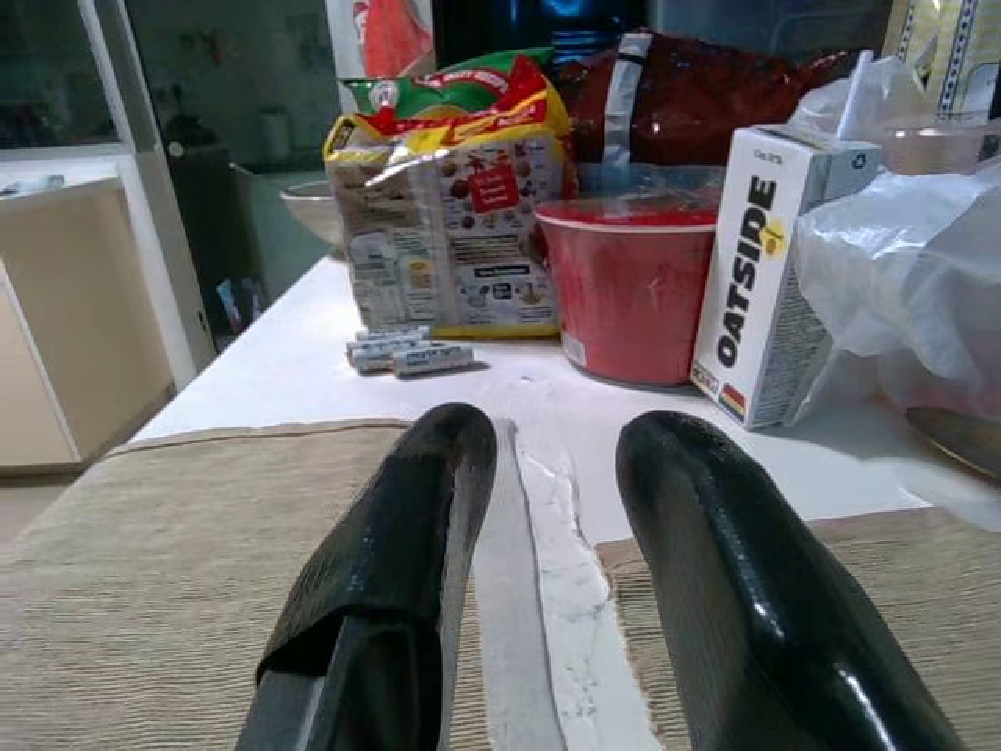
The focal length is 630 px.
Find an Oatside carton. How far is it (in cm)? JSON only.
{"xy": [759, 340], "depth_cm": 26.6}
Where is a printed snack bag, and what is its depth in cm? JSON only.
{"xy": [435, 196], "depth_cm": 38.1}
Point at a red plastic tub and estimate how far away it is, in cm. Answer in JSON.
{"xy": [627, 254], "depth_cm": 29.9}
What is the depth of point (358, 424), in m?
0.307
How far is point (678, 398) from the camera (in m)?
0.322
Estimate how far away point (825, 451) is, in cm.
26.5
